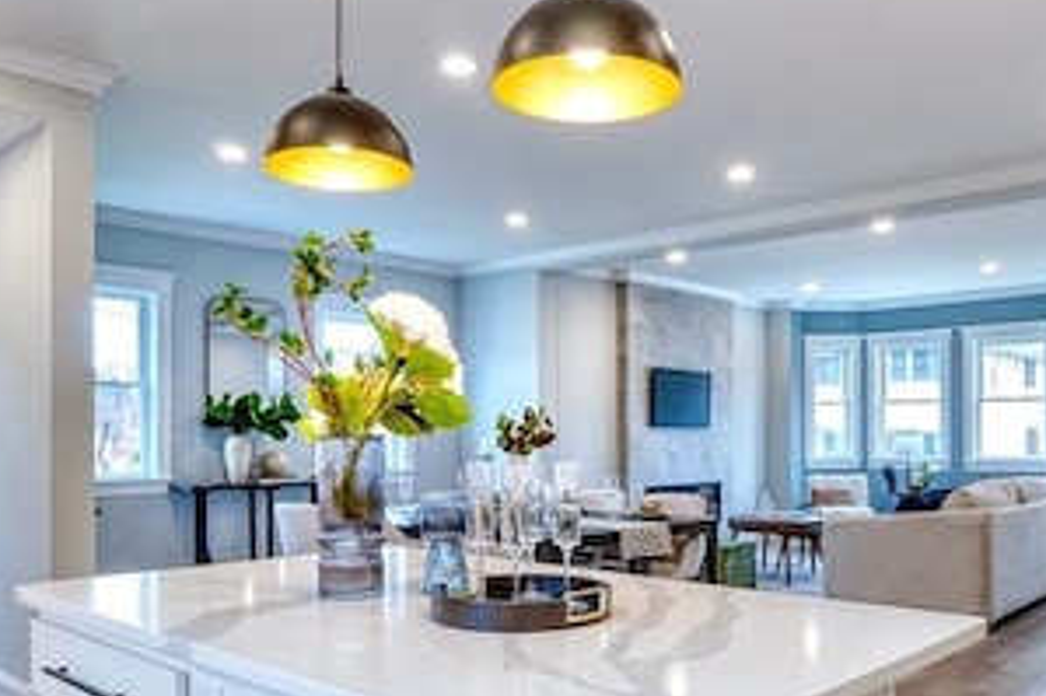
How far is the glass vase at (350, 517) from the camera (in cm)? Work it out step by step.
Edge pixels: (350, 437), (350, 598)
True size ≈ 32.0 cm
Size in pixels = 598 - 437 = 161 px
Focal length ≈ 960 px
Depth = focal length * true size / size in pixels = 960 * 32.0 / 161 = 190.8 cm
